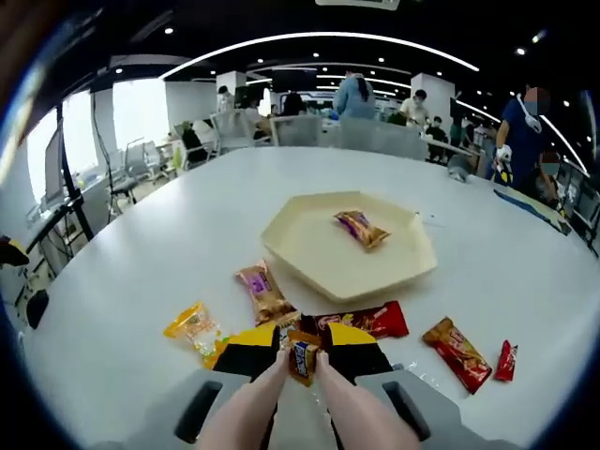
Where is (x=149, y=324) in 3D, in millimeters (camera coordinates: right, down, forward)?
(-159, 95, 141)

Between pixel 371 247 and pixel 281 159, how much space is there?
1.694 ft

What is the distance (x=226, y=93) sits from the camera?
320.3cm

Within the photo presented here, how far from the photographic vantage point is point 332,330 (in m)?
0.096

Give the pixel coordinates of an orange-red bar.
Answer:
[456, 352]

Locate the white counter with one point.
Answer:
(132,282)

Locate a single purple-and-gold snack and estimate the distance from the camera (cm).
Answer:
(363,227), 24.5 cm

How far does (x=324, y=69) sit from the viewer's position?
469.8 cm

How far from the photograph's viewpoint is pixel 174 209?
357 millimetres

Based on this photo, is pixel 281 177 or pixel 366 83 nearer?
pixel 281 177

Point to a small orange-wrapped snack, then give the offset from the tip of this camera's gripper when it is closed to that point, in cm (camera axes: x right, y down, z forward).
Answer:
(302, 357), offset (-1.2, 1.1, -3.8)

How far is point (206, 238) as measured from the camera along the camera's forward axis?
26.9cm

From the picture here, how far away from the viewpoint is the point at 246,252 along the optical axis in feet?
0.799

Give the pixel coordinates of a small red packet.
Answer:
(507, 361)

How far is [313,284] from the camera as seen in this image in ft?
0.552

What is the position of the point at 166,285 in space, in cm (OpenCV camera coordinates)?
(-16.4, 6.3, 18.9)

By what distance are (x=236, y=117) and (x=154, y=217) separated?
173.7 centimetres

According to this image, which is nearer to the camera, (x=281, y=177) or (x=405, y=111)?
(x=281, y=177)

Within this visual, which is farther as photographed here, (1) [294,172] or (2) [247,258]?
(1) [294,172]

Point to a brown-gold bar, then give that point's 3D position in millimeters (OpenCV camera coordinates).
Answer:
(262, 293), at (-37, 55, 170)

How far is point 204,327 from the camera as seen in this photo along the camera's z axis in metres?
0.132

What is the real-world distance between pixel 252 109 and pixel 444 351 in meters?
2.129

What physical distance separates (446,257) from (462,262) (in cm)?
2.9
